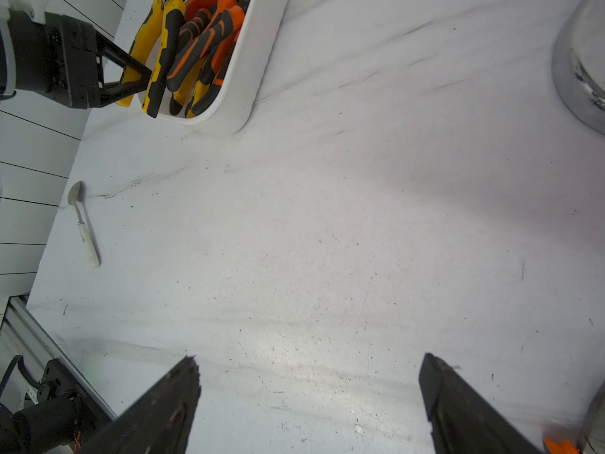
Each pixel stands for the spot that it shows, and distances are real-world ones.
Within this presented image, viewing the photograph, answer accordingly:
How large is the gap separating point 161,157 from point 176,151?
0.033 m

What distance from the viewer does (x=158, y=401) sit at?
0.073 meters

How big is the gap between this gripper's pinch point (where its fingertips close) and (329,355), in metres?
0.186

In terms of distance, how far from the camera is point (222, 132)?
1.094 ft

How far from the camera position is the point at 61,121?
536 millimetres

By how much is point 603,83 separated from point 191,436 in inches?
20.84

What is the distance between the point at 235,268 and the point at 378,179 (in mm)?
200

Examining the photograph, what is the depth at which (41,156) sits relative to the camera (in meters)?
0.528

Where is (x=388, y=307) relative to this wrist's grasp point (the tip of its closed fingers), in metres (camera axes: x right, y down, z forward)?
(0.081, 0.023, 0.151)

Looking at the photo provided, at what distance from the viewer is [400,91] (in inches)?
10.53

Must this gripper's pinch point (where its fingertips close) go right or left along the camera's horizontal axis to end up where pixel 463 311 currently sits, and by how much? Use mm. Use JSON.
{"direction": "right", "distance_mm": 139}

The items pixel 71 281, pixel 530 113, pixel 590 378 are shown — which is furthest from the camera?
pixel 71 281

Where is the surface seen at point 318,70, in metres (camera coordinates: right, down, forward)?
(0.021, -0.180, 0.312)

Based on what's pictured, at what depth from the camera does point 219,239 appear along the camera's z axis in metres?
0.344

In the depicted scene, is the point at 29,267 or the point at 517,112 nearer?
the point at 517,112

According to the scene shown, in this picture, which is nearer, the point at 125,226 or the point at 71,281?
the point at 125,226

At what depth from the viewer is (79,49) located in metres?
0.222

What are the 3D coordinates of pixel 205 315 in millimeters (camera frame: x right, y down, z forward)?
(-126, 109, 338)

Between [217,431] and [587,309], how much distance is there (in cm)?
38.5

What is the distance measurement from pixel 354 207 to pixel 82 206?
513mm

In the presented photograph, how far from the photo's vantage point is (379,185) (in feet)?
0.868

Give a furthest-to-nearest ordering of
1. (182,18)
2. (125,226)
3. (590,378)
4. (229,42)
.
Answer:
1. (125,226)
2. (229,42)
3. (182,18)
4. (590,378)

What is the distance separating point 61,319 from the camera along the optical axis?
0.471 m

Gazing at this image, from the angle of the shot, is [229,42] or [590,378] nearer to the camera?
[590,378]

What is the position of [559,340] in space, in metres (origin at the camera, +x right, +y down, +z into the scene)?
(0.202, 0.083, 0.191)

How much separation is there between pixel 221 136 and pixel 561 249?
375mm

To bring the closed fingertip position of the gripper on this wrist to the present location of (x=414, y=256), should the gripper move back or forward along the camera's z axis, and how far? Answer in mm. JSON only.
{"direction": "forward", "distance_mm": 147}
